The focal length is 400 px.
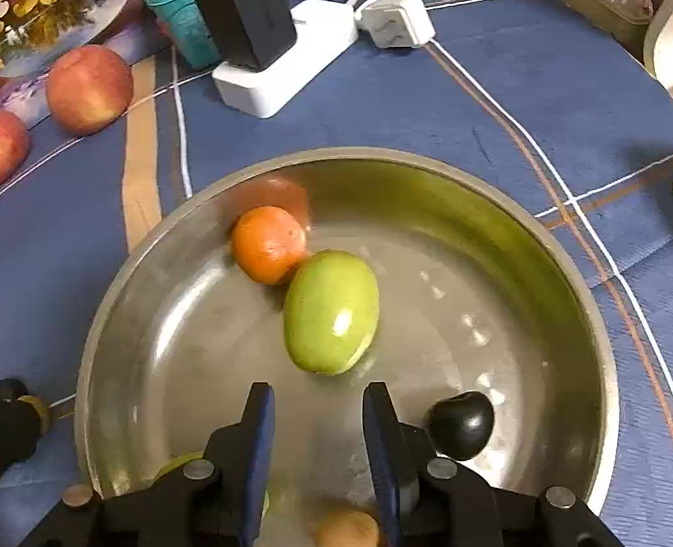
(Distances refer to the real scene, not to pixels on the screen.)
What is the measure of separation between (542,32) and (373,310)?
30.2 cm

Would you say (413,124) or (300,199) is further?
(413,124)

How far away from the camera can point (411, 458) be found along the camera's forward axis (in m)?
0.079

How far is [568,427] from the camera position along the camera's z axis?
0.448 ft

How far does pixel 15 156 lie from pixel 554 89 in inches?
18.15

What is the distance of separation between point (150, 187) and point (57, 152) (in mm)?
148

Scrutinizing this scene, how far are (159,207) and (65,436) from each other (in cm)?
14.9

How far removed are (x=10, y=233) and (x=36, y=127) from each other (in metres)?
0.148

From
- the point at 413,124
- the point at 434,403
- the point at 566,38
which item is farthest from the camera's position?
the point at 566,38

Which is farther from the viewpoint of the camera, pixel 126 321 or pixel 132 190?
pixel 132 190

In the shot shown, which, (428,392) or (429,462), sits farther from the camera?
(428,392)

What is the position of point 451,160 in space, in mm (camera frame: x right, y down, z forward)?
(66, -65, 215)

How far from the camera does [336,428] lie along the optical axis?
166 millimetres

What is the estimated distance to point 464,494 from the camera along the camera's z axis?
66 millimetres

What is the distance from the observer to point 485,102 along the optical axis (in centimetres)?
23.3

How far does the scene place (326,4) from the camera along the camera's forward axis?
0.850 feet

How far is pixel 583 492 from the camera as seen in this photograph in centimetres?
11.3

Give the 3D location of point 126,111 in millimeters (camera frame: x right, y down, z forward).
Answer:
(-173, -138, 280)

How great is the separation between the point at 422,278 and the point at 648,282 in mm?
131

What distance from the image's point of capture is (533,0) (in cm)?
29.3

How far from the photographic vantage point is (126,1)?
0.271 meters

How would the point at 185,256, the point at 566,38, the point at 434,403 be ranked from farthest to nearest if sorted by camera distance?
the point at 566,38 > the point at 185,256 > the point at 434,403

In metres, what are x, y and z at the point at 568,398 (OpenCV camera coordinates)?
(0.098, 0.051, 0.141)
